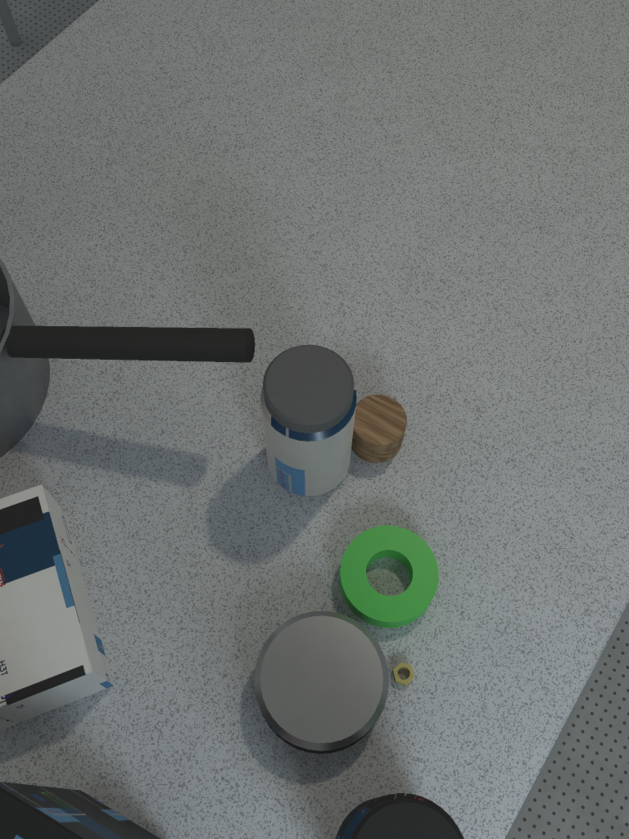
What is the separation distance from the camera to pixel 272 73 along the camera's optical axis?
0.792m

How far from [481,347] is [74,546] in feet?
1.136

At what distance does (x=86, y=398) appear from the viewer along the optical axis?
640 millimetres

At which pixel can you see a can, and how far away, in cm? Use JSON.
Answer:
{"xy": [321, 682], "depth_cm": 51.6}

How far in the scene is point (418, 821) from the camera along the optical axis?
1.299ft

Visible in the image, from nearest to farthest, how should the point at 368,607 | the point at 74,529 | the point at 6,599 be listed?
the point at 6,599 < the point at 368,607 < the point at 74,529

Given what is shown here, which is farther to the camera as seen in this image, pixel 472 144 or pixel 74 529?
pixel 472 144

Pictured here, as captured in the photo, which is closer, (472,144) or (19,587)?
(19,587)

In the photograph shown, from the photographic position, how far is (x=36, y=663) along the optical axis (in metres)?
0.495

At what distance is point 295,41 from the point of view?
0.811 meters

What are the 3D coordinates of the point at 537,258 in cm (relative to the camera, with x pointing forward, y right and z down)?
(70.0, 18.9, -13.6)

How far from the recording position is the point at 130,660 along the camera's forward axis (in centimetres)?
55.5

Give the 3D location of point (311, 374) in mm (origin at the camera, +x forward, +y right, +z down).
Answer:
(510, -2, -28)

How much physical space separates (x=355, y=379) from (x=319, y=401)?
151 millimetres

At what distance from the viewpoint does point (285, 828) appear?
512 millimetres

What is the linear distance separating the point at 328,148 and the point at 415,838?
57.3 cm

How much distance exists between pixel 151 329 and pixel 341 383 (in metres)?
0.131

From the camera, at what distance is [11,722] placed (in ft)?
1.730
